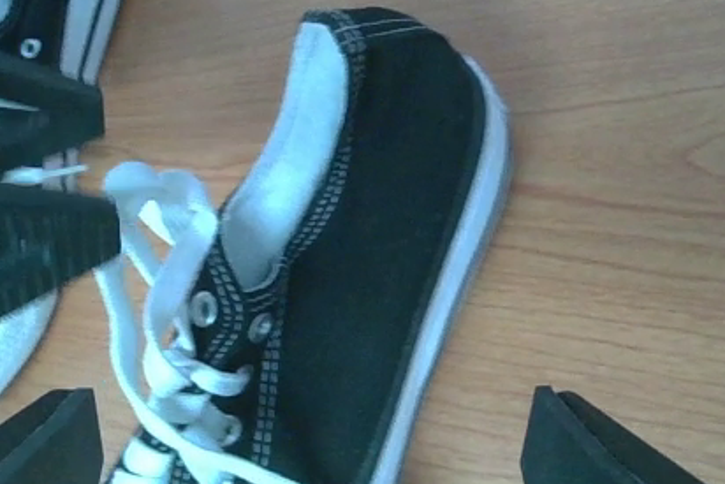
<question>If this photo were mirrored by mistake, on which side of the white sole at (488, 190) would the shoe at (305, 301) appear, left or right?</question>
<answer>right</answer>
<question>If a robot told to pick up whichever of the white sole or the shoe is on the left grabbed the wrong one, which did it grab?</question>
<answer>the white sole</answer>
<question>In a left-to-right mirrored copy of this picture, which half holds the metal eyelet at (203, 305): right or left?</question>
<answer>right</answer>
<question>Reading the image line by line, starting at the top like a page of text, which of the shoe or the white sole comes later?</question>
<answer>the shoe</answer>
